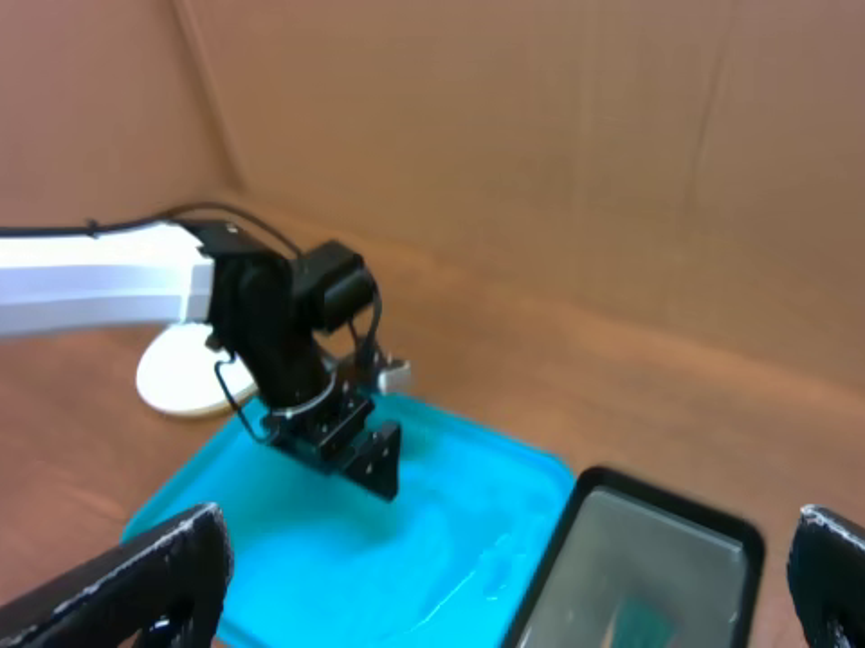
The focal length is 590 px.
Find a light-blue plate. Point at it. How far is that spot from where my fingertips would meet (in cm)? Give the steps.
Where the fingertips would meet: pixel (505, 536), depth ~ 9.5 cm
Light-blue plate: pixel (364, 573), depth ~ 57.4 cm
Ahead = object depth - fingertip depth = 57.4 - 9.5 = 47.9 cm
Right of the fingertips ~ -14.0 cm
Down from the fingertips ~ 21.4 cm
Straight-line distance = sqrt(ahead**2 + right**2 + down**2) = sqrt(47.9**2 + (-14.0)**2 + 21.4**2) = 54.3 cm
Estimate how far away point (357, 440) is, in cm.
51.7
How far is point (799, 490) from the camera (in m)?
0.621
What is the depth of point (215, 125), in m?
1.045
